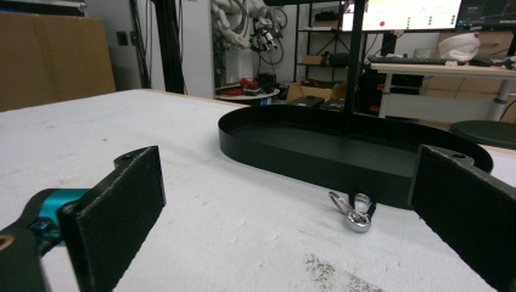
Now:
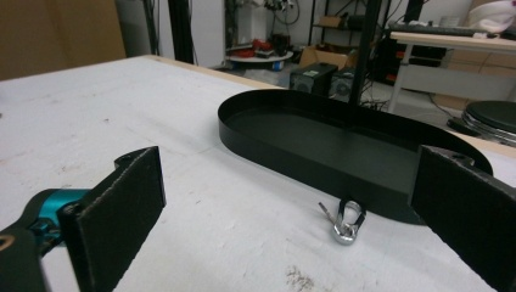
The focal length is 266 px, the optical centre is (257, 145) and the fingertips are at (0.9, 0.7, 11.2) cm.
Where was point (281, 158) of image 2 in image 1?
[286, 159]
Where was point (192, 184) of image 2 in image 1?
[197, 189]
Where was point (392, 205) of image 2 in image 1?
[401, 194]
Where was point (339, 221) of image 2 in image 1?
[352, 209]
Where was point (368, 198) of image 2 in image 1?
[376, 191]
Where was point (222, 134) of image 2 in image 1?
[223, 145]
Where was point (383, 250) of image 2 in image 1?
[400, 235]
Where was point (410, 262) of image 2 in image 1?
[429, 244]
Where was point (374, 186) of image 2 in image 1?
[381, 175]
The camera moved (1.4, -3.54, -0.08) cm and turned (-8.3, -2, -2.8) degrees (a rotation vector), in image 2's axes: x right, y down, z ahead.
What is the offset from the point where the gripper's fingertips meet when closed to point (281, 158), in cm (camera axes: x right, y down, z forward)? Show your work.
In image 1: (286, 159)
Lens distortion: small
With the camera's turn undone = (286, 159) rotated by (8.3, 2, 2.8) degrees = (296, 122)
Shift in y = 122 - 158 = -36 px
Pixels from centre = 122 - 145 = -23 px
Depth = (focal length × move down - pixels from centre × move ahead) / shift = (266 × (-3.54) - (-23) × (-0.08)) / (-36) = (-941.64 - 1.84) / (-36) = -943.48 / (-36) = 26.2 cm
Right of the camera = (x - centre x) × depth / focal length = (281 - 257) × 26.2 / 266 = 2.4 cm
Down from the camera = (y - centre y) × depth / focal length = (158 - 145) × 26.2 / 266 = 1.3 cm
Offset = (right, down, depth) - fingertips = (2.4, 1.3, 26.2) - (0.9, 0.7, 11.2) = (1.5, 0.6, 15.0) cm
Between the fingers? no
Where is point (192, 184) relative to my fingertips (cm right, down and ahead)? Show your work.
In image 1: (197, 189)
Lens distortion: small
With the camera's turn undone = (197, 189) rotated by (8.3, 2, 2.8) degrees = (206, 147)
Shift in y = 147 - 184 = -37 px
Pixels from centre = 147 - 145 = 2 px
Depth = (focal length × move down - pixels from centre × move ahead) / shift = (266 × (-3.54) - 2 × (-0.08)) / (-37) = (-941.64 - (-0.16)) / (-37) = -941.48 / (-37) = 25.4 cm
Right of the camera = (x - centre x) × depth / focal length = (192 - 257) × 25.4 / 266 = -6.2 cm
Down from the camera = (y - centre y) × depth / focal length = (184 - 145) × 25.4 / 266 = 3.7 cm
Offset = (right, down, depth) - fingertips = (-6.2, 3.7, 25.4) - (0.9, 0.7, 11.2) = (-7.1, 3.0, 14.2) cm
Between the fingers? no
